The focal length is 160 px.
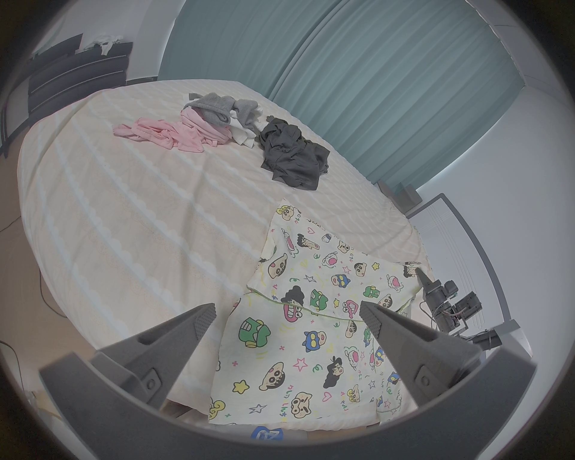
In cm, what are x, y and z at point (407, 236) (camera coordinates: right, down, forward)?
(67.1, 3.5, 73.7)

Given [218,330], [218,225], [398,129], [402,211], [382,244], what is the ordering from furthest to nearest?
[402,211]
[398,129]
[382,244]
[218,225]
[218,330]

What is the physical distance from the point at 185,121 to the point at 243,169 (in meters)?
0.212

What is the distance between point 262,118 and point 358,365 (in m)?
0.986

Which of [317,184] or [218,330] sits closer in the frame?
[218,330]

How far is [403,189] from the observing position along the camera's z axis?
4.479 ft

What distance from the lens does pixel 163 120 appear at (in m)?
0.276

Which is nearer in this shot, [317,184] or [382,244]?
[317,184]

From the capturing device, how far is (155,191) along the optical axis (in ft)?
0.761

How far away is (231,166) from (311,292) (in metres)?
0.366

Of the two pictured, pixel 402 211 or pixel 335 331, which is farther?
pixel 402 211

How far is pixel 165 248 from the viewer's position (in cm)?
20.1

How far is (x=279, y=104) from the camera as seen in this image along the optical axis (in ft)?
3.940

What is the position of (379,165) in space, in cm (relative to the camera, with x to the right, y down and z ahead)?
(93.9, -65.9, 136.5)

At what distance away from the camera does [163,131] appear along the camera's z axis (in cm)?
27.1

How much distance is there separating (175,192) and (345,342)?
0.465 metres

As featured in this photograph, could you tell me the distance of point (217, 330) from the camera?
18.4 cm

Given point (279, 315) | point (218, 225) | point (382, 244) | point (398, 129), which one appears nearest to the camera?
point (279, 315)

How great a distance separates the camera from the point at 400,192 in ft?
4.664

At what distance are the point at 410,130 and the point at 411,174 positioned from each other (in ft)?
1.545

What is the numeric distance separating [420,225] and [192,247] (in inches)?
61.35

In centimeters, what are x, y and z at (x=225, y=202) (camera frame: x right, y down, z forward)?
(-13.1, -5.9, 31.2)

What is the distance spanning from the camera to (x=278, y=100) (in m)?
1.180
